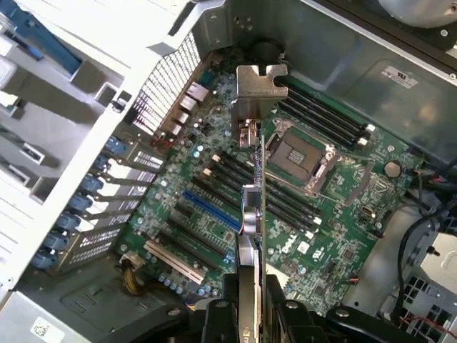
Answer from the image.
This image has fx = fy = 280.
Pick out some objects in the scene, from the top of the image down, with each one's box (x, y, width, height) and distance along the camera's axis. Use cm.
black cable: [248, 36, 37, 17]; 34.0 cm
black cable: [425, 157, 32, 23]; 31.5 cm
black cable: [423, 182, 34, 12]; 34.8 cm
black cable: [405, 190, 27, 22]; 35.7 cm

